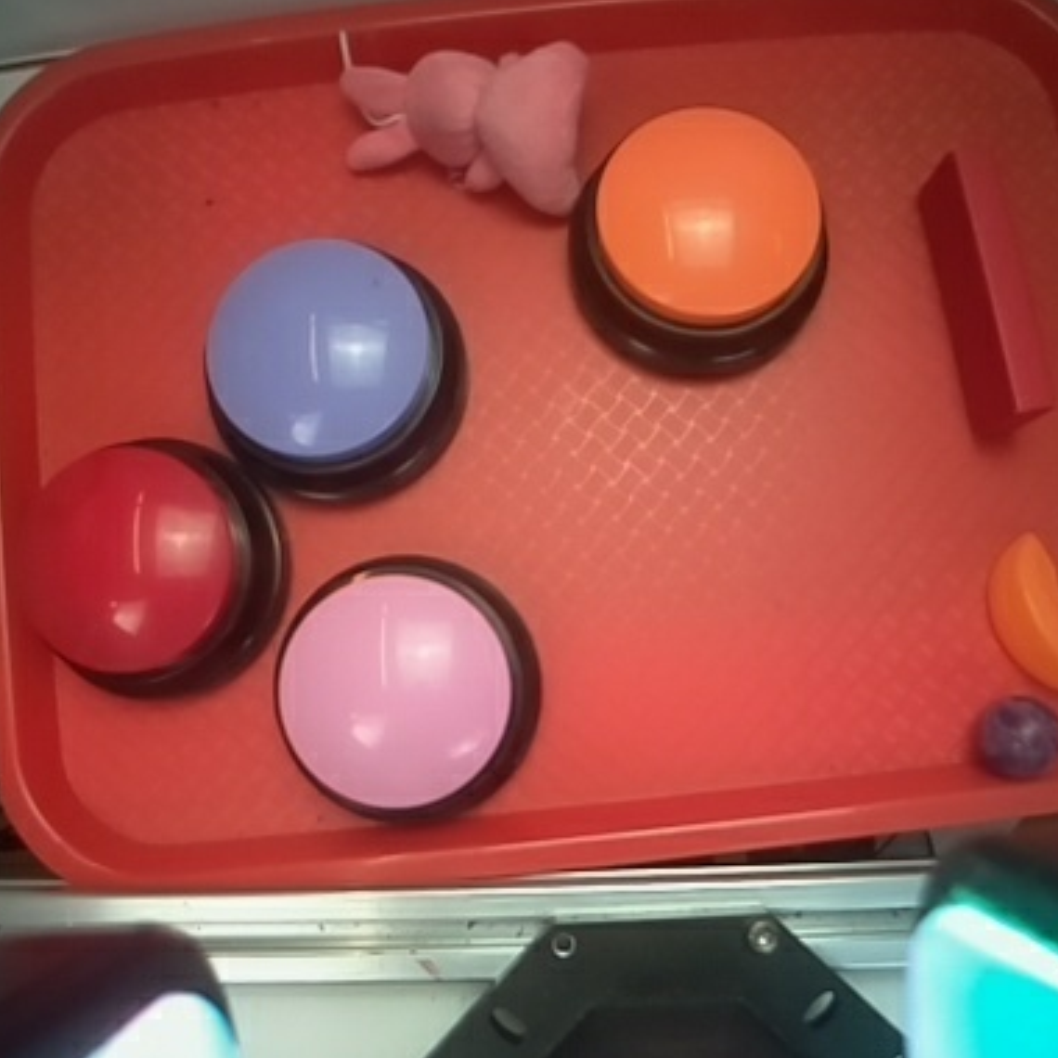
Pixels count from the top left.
<question>Estimate depth: the orange button.</question>
<answer>Around 282 millimeters.</answer>
<question>Test: the block width greater than 40 millimeters? (Y/N)</question>
<answer>N.</answer>
<question>Length of the block (longest side)?</question>
<answer>Around 92 millimeters.</answer>
